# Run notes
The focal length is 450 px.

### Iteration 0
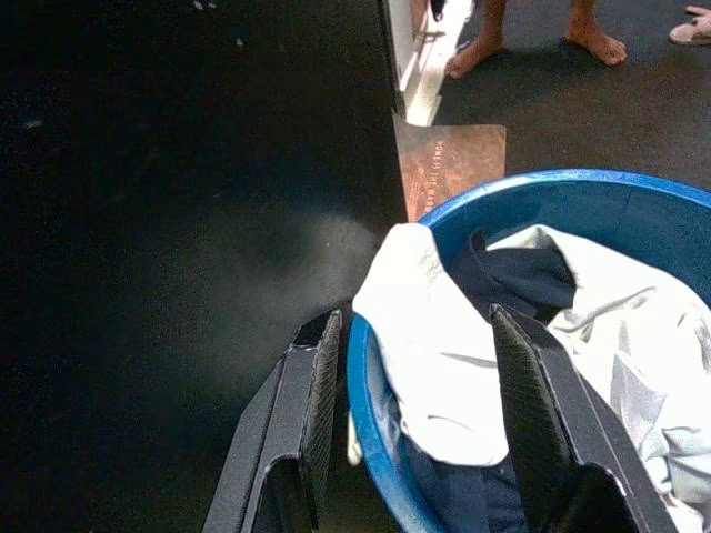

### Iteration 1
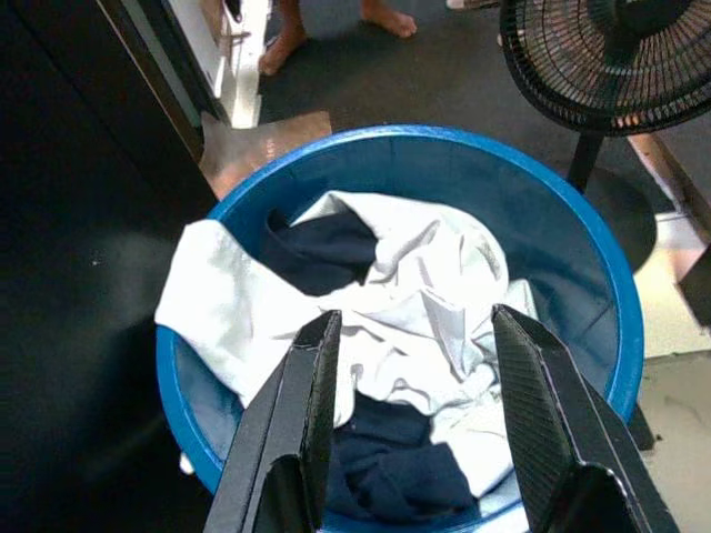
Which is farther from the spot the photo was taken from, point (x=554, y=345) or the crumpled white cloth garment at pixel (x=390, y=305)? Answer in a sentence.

The crumpled white cloth garment at pixel (x=390, y=305) is more distant.

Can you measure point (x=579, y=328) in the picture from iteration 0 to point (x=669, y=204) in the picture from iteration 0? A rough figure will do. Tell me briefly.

Around 110 mm, point to point.

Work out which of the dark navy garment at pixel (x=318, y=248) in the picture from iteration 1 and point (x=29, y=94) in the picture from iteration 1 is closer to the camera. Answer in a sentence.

Point (x=29, y=94) in the picture from iteration 1 sits closer.

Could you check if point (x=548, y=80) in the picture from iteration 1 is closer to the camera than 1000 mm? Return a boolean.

true

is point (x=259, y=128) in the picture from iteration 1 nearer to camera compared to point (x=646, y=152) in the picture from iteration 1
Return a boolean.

false

